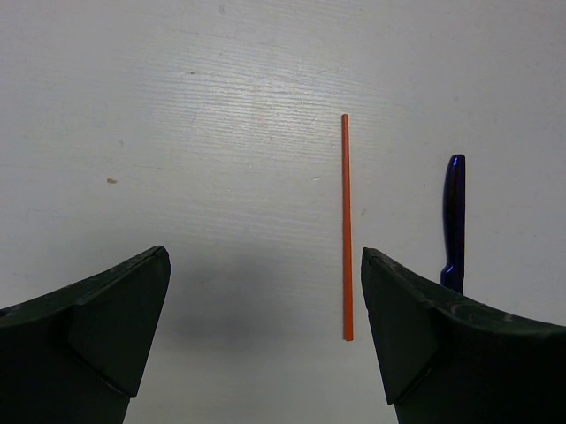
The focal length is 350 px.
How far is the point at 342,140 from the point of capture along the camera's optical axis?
27.7 cm

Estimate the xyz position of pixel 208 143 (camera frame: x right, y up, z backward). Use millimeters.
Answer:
(-52, 55, -266)

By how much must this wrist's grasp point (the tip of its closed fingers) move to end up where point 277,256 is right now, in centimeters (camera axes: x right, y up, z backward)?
(0.6, -1.7, -13.3)

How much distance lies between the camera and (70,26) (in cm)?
24.6

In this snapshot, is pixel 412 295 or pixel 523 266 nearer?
pixel 412 295

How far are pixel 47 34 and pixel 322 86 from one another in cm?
20.3

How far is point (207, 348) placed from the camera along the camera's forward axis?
0.285 metres

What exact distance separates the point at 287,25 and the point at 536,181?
0.826 feet

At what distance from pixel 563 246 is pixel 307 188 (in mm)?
245

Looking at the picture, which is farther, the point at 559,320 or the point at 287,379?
the point at 559,320

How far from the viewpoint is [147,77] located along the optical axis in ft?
0.839

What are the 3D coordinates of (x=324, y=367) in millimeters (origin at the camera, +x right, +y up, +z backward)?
(41, -132, -299)

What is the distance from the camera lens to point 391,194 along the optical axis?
0.288 meters

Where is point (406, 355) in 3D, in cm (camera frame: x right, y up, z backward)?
(3.6, -3.9, -9.6)

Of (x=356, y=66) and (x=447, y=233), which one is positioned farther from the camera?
(x=447, y=233)

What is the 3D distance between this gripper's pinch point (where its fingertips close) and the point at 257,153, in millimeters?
139

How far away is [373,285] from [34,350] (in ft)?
0.342

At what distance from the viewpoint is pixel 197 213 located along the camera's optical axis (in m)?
0.271

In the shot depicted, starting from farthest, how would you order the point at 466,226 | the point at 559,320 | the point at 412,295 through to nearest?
the point at 559,320 → the point at 466,226 → the point at 412,295

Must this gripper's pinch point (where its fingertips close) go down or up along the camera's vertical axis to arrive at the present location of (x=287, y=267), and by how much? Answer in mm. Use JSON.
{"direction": "down", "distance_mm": 26}

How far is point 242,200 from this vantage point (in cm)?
27.4

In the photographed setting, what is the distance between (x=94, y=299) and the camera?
9.0cm

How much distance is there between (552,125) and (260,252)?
275 millimetres

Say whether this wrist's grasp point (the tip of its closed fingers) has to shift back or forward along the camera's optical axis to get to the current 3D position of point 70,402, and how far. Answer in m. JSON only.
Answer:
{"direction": "back", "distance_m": 0.069}

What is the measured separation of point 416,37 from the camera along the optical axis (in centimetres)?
27.5

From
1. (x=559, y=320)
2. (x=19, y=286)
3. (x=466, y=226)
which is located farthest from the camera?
(x=559, y=320)

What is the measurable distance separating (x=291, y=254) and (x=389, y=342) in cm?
17.4
